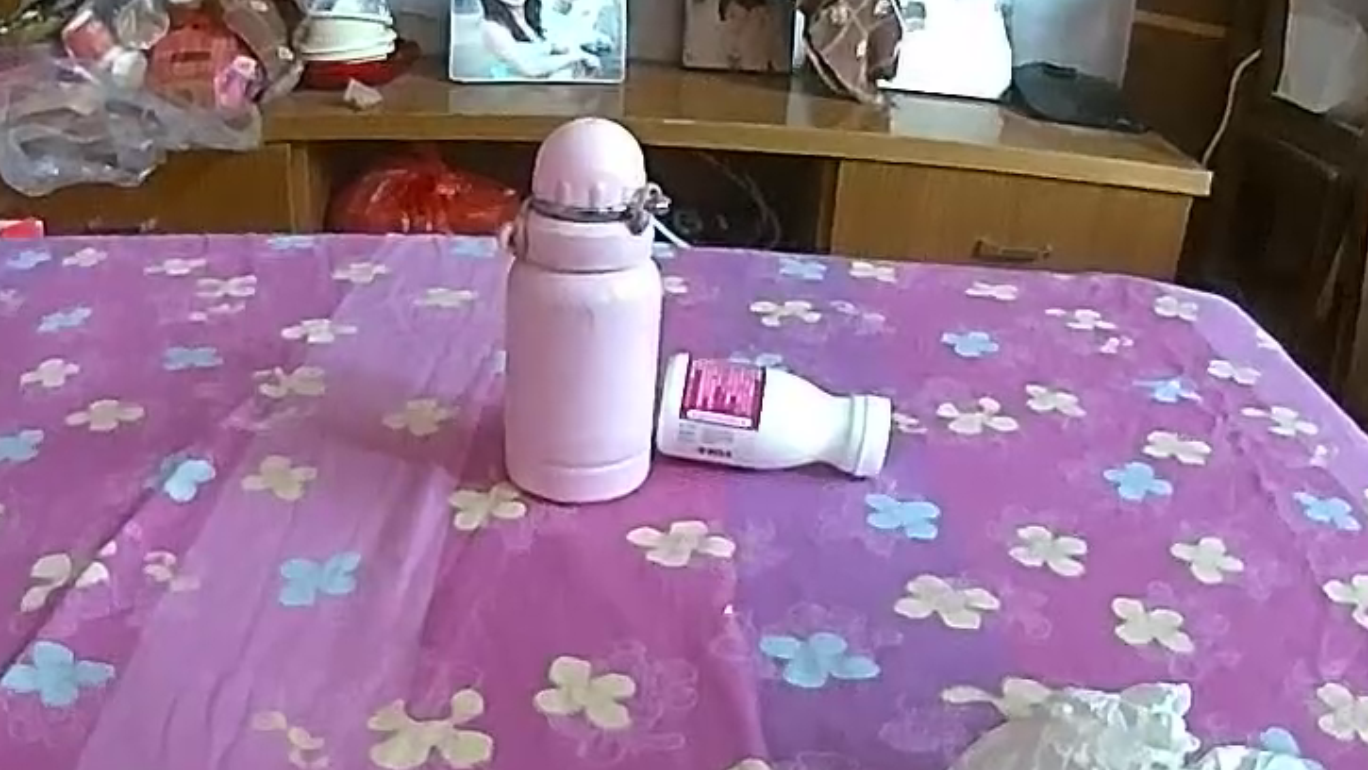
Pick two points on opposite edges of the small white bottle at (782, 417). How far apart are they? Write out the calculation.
True size ≈ 11.1 cm
Edges: (658, 406), (891, 428)
Size in pixels = √((891 - 658)² + (428 - 406)²) = 234 px
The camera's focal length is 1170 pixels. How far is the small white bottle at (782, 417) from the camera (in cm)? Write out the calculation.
Distance from the camera = focal length × true size / size in pixels = 1170 × 11.1 / 234 = 55.5 cm
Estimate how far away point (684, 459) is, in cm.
56.7
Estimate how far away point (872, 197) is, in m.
1.50
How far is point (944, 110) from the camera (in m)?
1.60
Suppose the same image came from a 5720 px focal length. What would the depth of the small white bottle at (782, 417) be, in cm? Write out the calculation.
Distance from the camera = focal length × true size / size in pixels = 5720 × 11.1 / 234 = 271.3 cm
